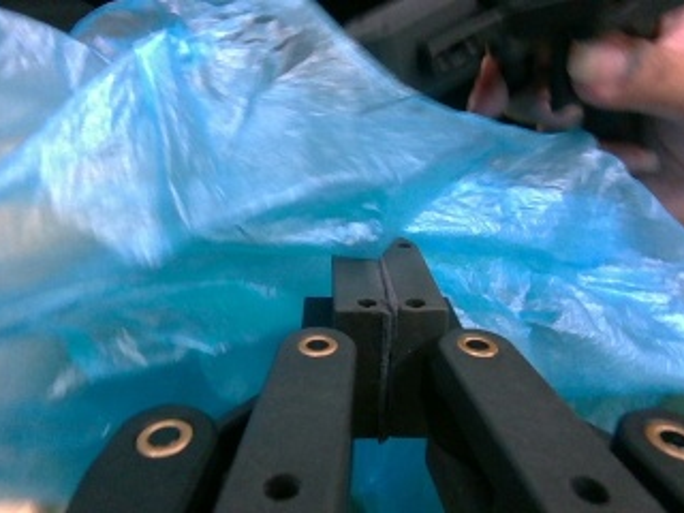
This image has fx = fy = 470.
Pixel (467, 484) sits 7 cm from the camera.
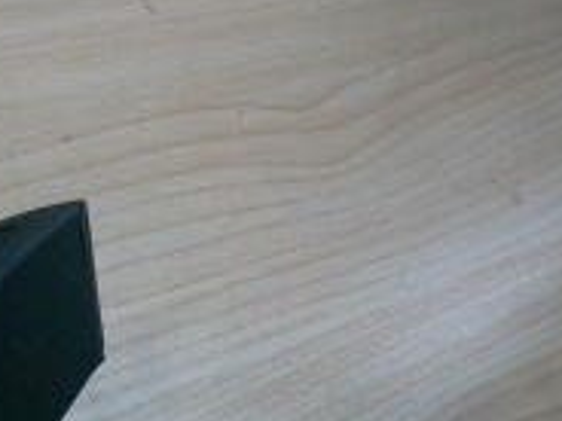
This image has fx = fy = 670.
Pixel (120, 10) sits 24 cm from the camera.
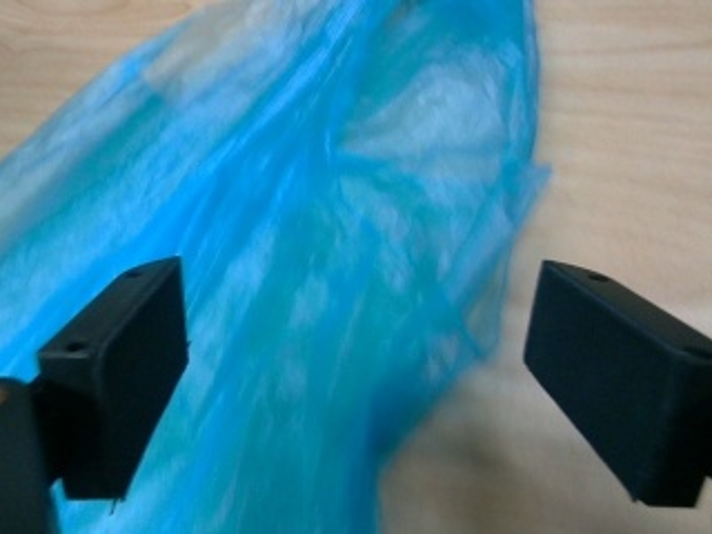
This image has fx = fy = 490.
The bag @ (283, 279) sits 15 cm from the camera.
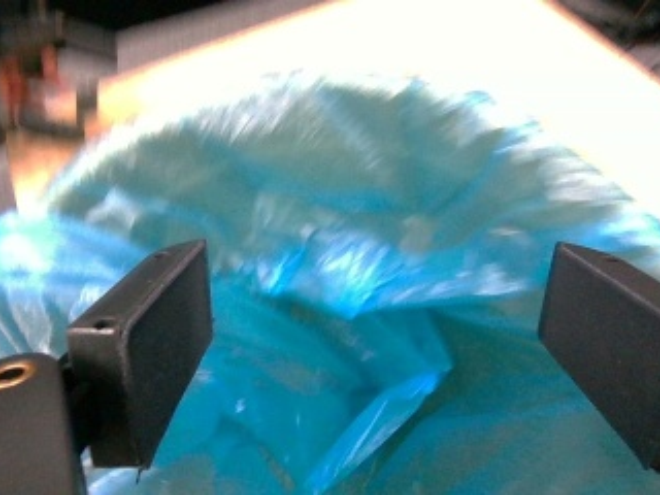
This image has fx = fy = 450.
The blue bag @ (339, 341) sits 22 cm from the camera.
